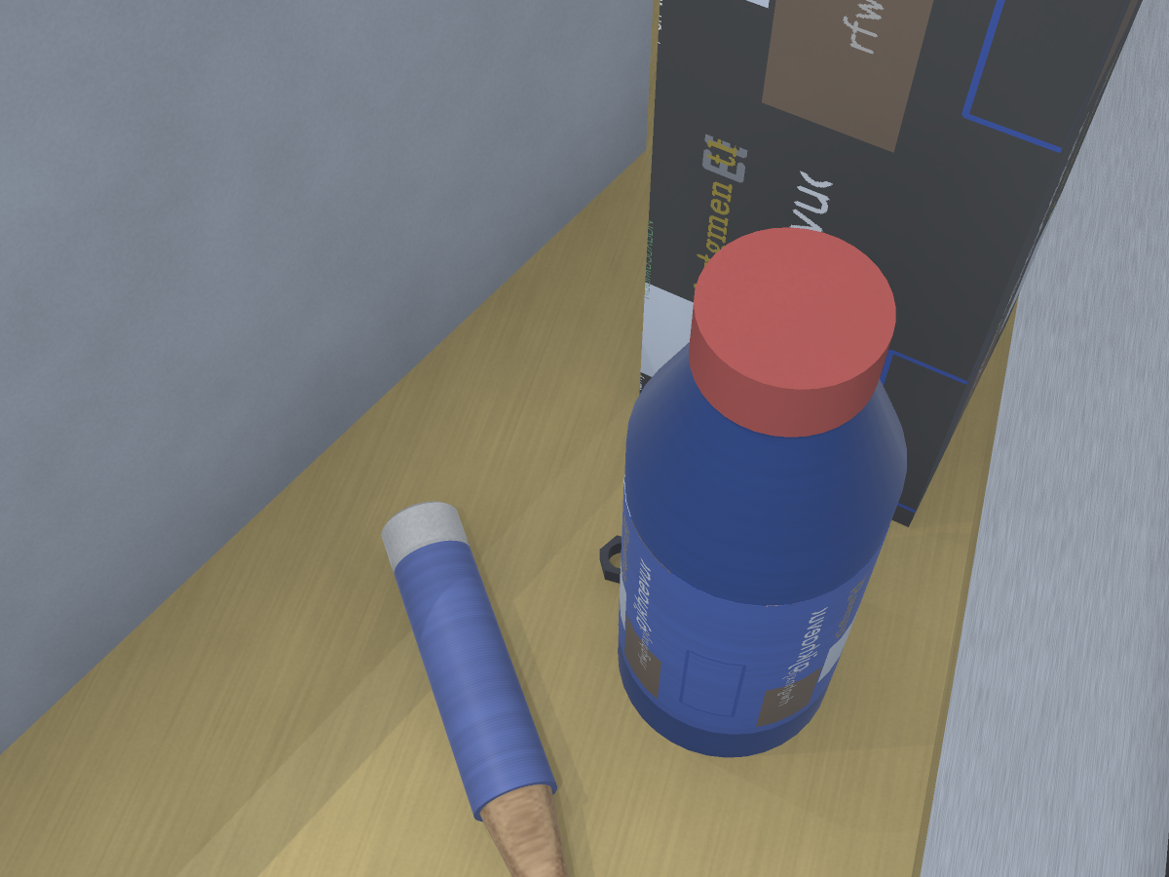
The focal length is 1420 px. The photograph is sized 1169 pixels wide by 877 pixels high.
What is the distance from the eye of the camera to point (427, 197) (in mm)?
324

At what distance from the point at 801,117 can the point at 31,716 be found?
208 mm

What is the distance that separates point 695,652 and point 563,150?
152 mm

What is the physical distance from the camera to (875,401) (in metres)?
0.226

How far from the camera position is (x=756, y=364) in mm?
205

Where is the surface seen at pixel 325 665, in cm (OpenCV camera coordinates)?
(-5.9, 5.1, 32.2)

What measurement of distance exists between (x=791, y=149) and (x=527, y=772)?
0.442 feet

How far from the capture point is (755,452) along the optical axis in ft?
0.720

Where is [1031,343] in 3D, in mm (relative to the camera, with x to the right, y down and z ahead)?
(400, -85, 1272)

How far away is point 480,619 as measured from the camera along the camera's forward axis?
0.310 meters

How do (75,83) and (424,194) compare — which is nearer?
(75,83)

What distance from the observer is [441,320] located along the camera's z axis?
363 mm

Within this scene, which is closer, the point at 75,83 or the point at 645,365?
the point at 75,83

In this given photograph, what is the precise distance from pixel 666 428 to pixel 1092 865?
0.927 metres

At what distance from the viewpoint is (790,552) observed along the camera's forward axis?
23.0cm

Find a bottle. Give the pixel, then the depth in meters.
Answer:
(758, 493), 0.224 meters

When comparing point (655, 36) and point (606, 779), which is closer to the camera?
point (606, 779)

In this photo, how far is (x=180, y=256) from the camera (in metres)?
0.266
